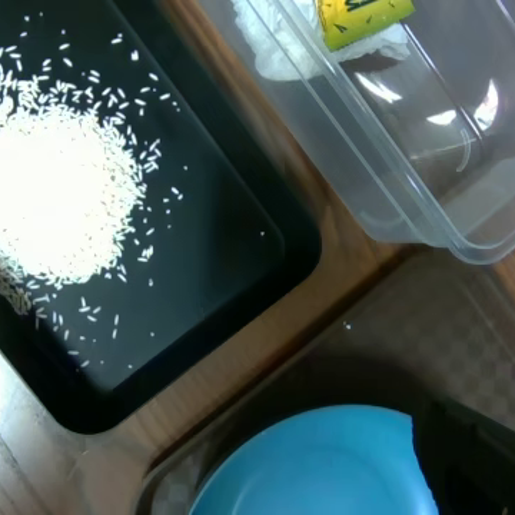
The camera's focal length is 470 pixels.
**If the yellow-green wrapper gets towed away from the middle of the image, which side goes first, right or left?**
right

**If you faced the camera, which of your ears, right or left, would be nearer to the yellow-green wrapper?**
left

